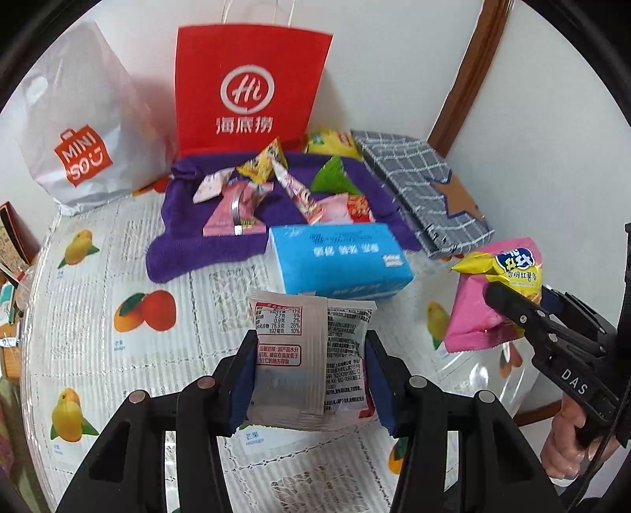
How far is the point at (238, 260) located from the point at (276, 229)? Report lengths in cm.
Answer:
6.8 cm
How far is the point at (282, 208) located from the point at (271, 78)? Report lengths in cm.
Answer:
21.6 cm
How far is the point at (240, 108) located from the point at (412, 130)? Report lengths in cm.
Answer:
51.9 cm
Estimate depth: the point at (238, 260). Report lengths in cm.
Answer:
28.8 cm
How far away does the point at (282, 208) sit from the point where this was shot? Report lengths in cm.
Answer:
35.7 cm
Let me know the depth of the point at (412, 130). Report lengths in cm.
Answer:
57.9 cm
